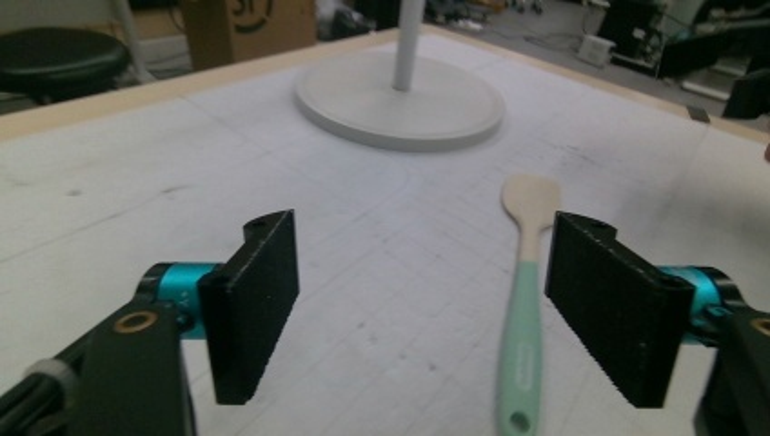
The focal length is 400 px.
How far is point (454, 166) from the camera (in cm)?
31.2
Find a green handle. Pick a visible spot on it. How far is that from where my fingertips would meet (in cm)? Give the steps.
Where the fingertips would meet: pixel (418, 243), depth ~ 11.4 cm
Green handle: pixel (520, 367), depth ~ 18.3 cm
Ahead = object depth - fingertip depth = 18.3 - 11.4 = 6.9 cm
Right of the fingertips ~ 5.3 cm
Down from the fingertips ~ 6.3 cm
Total distance = sqrt(ahead**2 + right**2 + down**2) = sqrt(6.9**2 + 5.3**2 + 6.3**2) = 10.7 cm
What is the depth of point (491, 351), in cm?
18.8
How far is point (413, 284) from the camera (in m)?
0.216
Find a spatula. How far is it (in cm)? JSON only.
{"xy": [531, 191], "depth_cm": 29.6}
